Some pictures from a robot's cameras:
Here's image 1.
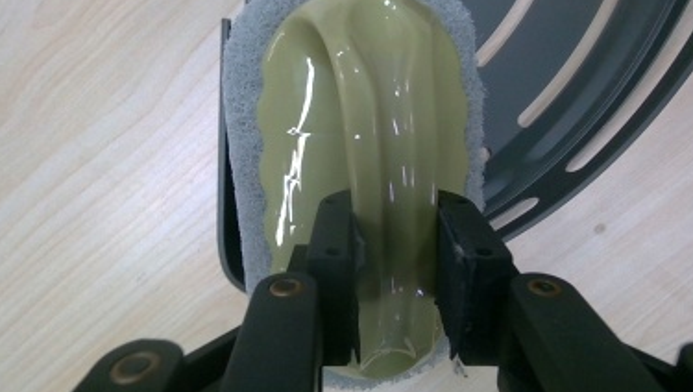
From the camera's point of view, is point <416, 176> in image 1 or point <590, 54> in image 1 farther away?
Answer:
It would be point <590, 54> in image 1.
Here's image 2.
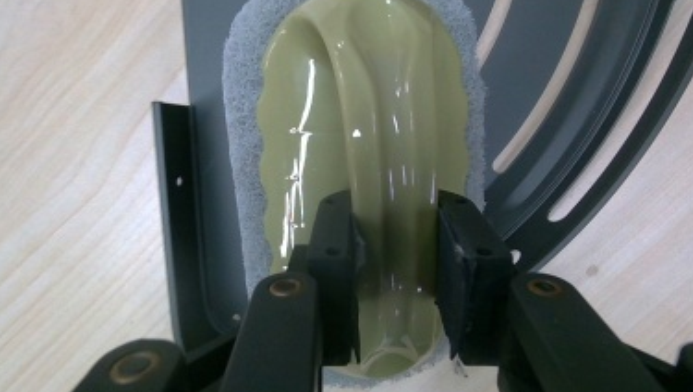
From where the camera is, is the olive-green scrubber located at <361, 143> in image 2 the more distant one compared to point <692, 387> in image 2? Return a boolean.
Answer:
true
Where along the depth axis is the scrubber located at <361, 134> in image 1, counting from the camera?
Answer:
It's roughly 89 mm from the lens.
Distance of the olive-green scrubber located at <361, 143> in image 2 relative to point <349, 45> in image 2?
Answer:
Roughly 22 mm in a straight line.
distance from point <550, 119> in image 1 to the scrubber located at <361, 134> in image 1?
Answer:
~163 mm
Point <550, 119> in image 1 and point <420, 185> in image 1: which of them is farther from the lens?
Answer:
My answer is point <550, 119> in image 1.
